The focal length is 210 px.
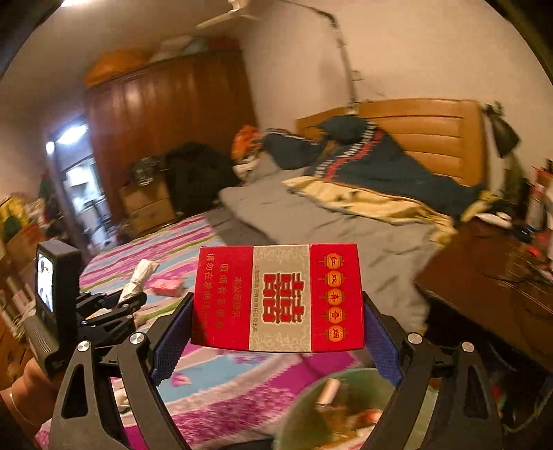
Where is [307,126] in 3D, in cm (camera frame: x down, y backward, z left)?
(-91.4, -158.8, -25.6)

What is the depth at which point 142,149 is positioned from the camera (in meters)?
1.80

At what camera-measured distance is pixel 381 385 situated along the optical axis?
266 mm

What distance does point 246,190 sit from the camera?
133.5 centimetres

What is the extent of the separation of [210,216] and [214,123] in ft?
4.40

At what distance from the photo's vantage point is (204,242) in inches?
40.48

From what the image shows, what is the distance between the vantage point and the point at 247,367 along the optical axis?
0.38m

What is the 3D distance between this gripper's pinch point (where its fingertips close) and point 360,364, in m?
0.35

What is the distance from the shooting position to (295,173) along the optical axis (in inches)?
48.79

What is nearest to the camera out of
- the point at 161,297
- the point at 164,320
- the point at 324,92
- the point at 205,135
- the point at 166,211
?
the point at 164,320

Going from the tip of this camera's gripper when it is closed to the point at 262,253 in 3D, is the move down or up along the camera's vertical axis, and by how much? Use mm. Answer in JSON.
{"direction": "up", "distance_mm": 27}

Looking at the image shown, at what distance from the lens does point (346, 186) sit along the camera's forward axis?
803mm

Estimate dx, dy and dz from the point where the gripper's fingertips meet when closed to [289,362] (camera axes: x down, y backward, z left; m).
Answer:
(0.218, -0.242, -0.026)

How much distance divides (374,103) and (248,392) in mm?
1411

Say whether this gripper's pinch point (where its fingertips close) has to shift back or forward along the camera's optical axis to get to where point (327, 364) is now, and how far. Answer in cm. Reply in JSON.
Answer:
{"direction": "forward", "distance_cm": 22.4}

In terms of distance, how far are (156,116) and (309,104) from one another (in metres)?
1.60

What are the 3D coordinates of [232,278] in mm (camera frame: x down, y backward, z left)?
(22, -109, 23)

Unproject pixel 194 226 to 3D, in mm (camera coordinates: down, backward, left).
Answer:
(-58, -1280, 521)

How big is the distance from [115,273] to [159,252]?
0.29 m

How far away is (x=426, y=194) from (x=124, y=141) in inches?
100.27

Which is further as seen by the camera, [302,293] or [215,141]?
[215,141]

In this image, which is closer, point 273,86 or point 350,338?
point 350,338

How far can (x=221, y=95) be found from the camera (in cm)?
201.6

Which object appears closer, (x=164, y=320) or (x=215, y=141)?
(x=164, y=320)

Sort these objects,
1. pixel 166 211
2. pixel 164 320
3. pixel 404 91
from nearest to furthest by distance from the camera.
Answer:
pixel 164 320
pixel 404 91
pixel 166 211

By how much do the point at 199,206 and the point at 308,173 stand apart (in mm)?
1252

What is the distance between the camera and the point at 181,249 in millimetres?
1008
